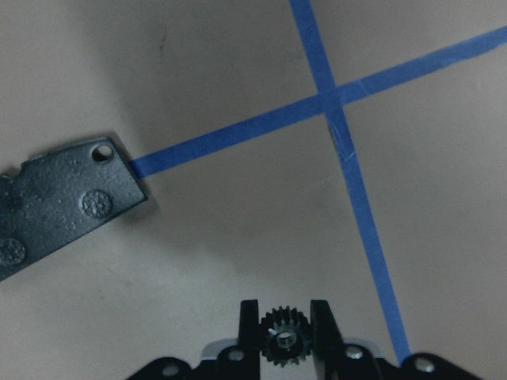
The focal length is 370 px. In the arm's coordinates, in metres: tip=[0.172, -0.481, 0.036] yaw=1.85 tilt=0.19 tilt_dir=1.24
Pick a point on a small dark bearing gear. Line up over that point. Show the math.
Small dark bearing gear: pixel (285, 348)
Spot straight below the gripper: (284, 322)
Gap right in the picture ≈ -0.001 m
Gap up in the picture ≈ -0.008 m
Picture right, in the arm's axes = (cos(yaw), sin(yaw)) = (cos(1.85), sin(1.85)) = (-0.276, 0.961)
Picture up, in the arm's axes = (-sin(yaw), cos(yaw)) = (-0.961, -0.276)
Move = gap right * picture right + gap up * picture up = -0.001 * (-0.276, 0.961) + (-0.008) * (-0.961, -0.276) = (0.008, 0.001) m
Goal = tip + move = (0.172, -0.481) + (0.008, 0.001) = (0.180, -0.480) m
Distance to move = sqrt(0.008^2 + 0.001^2) = 0.008 m
Already lined up (within 0.02 m)? 0.008 < 0.02, so yes
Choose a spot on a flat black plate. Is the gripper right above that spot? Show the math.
Flat black plate: pixel (63, 203)
Spot straight below the gripper: (284, 322)
Gap right in the picture ≈ -0.094 m
Gap up in the picture ≈ 0.052 m
Picture right, in the arm's axes = (cos(yaw), sin(yaw)) = (cos(1.85), sin(1.85)) = (-0.276, 0.961)
Picture up, in the arm's axes = (-sin(yaw), cos(yaw)) = (-0.961, -0.276)
Move = gap right * picture right + gap up * picture up = -0.094 * (-0.276, 0.961) + 0.052 * (-0.961, -0.276) = (-0.024, -0.105) m
Goal = tip + move = (0.172, -0.481) + (-0.024, -0.105) = (0.148, -0.586) m
Distance to move = sqrt((-0.024)^2 + (-0.105)^2) = 0.108 m
Lined up (within 0.02 m)? 0.108 >= 0.02, so no
